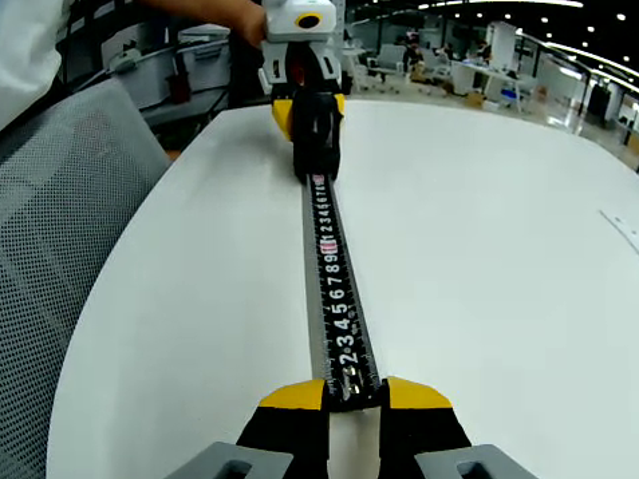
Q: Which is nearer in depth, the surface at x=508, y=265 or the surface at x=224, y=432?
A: surface at x=224, y=432
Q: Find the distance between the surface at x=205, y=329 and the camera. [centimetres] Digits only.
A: 15.4
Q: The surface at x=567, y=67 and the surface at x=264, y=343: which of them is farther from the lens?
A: surface at x=567, y=67
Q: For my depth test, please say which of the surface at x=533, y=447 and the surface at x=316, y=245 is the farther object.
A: surface at x=316, y=245
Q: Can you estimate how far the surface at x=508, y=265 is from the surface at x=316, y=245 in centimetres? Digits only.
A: 14.5
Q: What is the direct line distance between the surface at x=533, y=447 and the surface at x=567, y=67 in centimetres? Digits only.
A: 636.7
